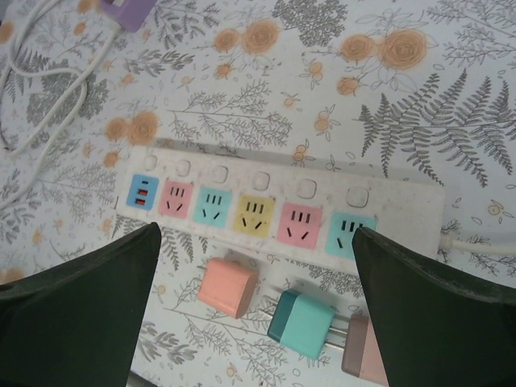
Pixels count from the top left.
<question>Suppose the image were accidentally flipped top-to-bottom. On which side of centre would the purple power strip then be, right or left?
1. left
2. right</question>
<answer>1</answer>
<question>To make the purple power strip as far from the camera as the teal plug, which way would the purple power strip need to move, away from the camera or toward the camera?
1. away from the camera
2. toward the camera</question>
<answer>2</answer>
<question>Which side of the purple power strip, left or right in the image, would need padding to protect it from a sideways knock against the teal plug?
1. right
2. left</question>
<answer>1</answer>
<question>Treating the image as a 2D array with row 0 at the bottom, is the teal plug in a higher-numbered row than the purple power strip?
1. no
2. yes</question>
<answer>1</answer>
